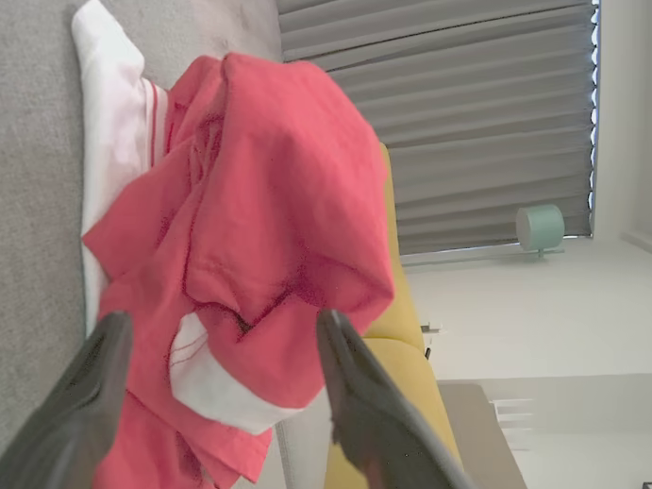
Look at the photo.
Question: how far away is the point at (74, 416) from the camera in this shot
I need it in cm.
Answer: approx. 6.5 cm

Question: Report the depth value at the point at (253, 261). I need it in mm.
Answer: approx. 137 mm

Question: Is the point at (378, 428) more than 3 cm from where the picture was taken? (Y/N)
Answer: Y

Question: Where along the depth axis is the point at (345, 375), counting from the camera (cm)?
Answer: approx. 8.7 cm

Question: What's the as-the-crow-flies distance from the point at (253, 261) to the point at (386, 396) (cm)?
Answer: approx. 6.7 cm

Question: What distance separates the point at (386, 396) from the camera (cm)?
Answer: approx. 8.2 cm

